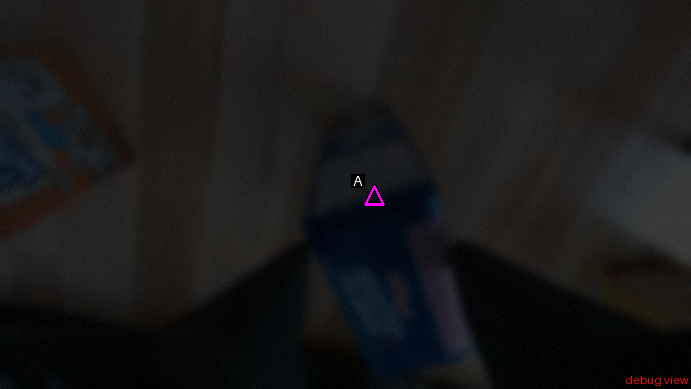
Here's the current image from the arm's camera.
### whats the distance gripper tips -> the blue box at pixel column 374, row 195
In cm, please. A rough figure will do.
2

